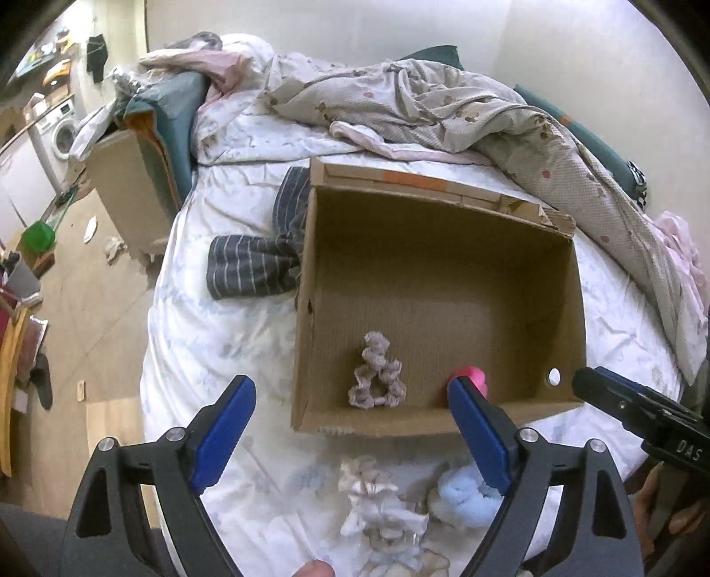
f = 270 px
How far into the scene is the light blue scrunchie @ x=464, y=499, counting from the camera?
Approximately 6.8 in.
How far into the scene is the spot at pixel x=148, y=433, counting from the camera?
Approximately 8.4 in.
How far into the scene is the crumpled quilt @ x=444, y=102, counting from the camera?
Approximately 22.7 in.
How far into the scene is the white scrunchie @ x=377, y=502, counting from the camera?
Approximately 7.0 in.
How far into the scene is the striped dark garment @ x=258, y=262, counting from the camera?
Approximately 12.5 in.
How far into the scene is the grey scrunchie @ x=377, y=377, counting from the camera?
Approximately 10.6 in.
